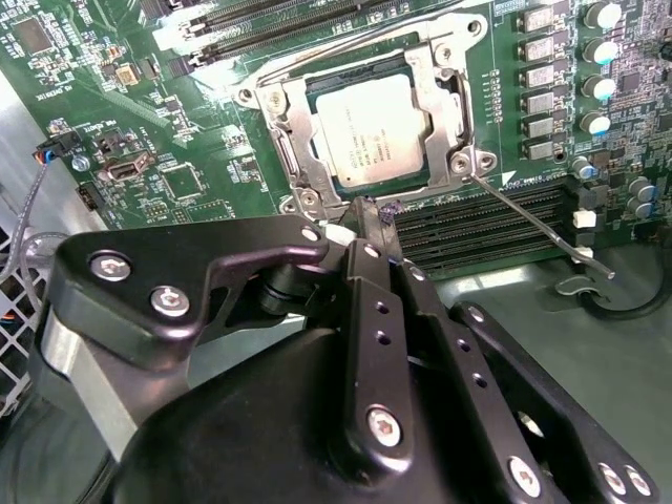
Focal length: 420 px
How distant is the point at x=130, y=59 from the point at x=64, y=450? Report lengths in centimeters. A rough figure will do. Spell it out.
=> Nineteen centimetres.
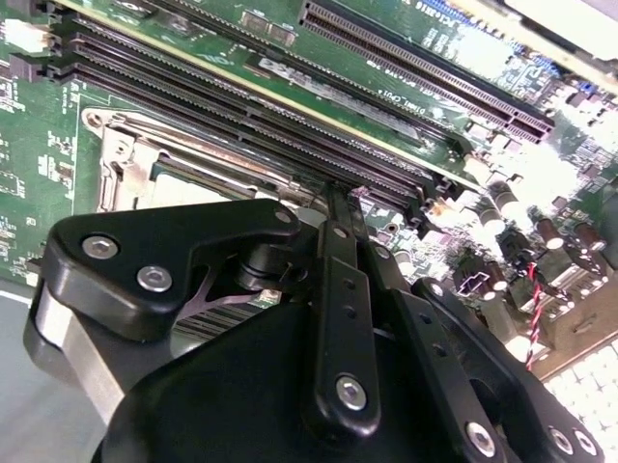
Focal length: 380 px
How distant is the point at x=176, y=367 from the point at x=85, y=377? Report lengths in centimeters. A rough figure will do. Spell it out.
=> Two centimetres.
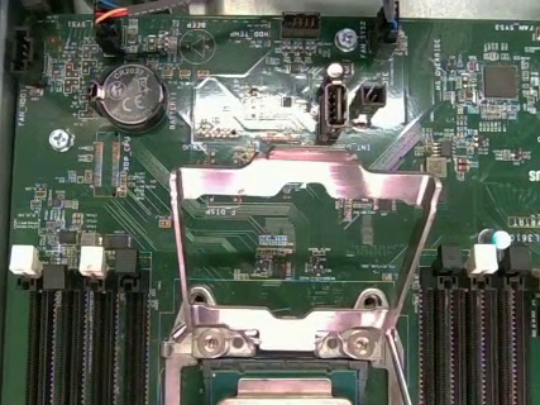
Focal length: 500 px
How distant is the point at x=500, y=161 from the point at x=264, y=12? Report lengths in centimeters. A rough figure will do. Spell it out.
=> Ten centimetres.
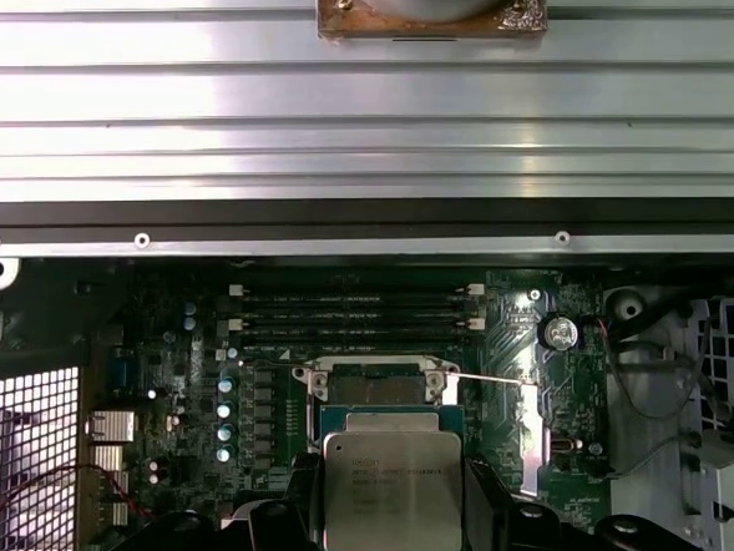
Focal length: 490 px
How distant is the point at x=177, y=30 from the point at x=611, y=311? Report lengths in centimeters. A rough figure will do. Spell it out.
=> Thirty-five centimetres.
